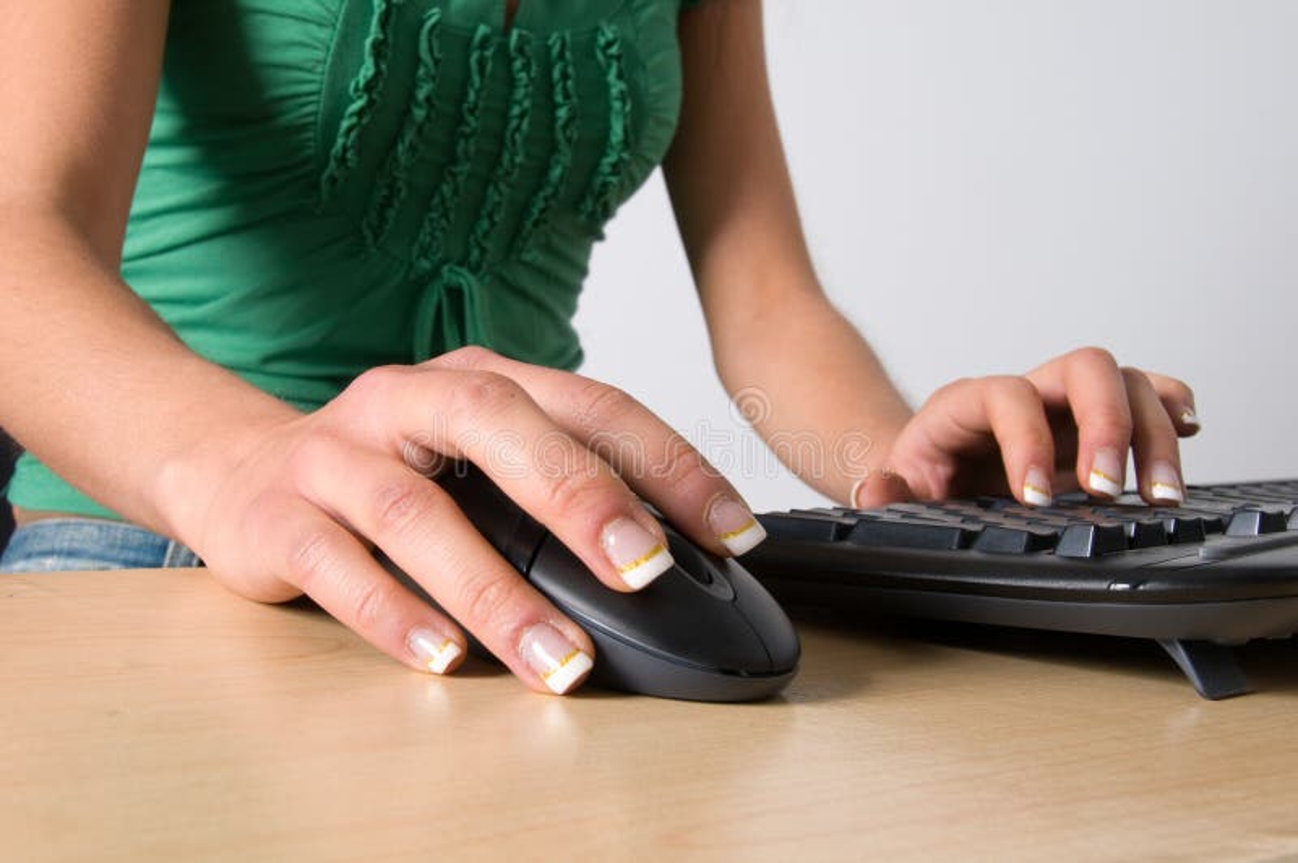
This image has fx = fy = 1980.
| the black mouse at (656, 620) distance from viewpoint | 501 mm |
